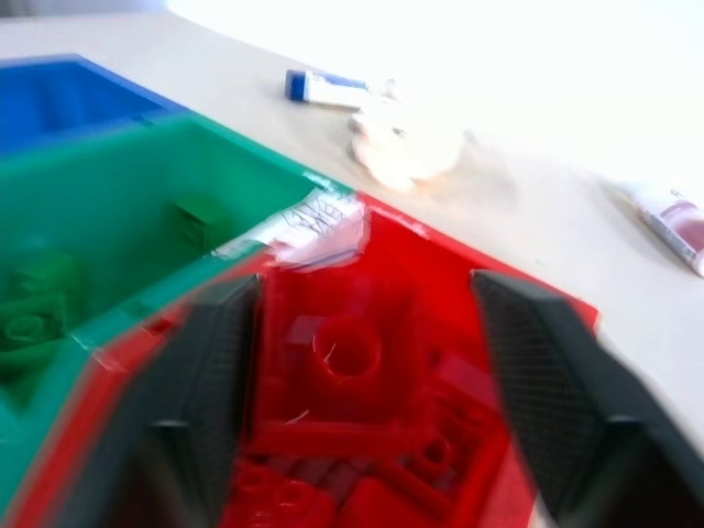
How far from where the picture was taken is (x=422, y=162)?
0.403 metres

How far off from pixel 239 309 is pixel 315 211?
129mm

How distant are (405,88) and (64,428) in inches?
15.60

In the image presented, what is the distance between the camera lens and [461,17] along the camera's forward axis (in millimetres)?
542

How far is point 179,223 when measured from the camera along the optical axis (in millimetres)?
270

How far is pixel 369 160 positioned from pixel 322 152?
5.6cm

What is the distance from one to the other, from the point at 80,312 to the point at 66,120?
184 mm

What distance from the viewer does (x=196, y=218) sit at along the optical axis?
25.8cm

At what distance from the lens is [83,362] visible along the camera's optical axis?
11.6 centimetres

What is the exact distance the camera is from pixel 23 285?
20.6 cm

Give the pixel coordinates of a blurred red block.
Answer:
[347,351]

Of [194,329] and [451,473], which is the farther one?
[451,473]

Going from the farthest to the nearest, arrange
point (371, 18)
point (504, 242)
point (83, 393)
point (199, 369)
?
point (371, 18) > point (504, 242) > point (83, 393) > point (199, 369)

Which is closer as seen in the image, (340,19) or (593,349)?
(593,349)

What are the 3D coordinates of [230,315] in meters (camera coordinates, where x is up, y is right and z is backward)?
(-0.009, -0.020, -0.075)

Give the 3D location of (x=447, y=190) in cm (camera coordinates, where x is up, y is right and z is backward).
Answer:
(6.7, 9.4, -40.9)

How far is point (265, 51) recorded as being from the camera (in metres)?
0.732

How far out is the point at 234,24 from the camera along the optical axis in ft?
2.380
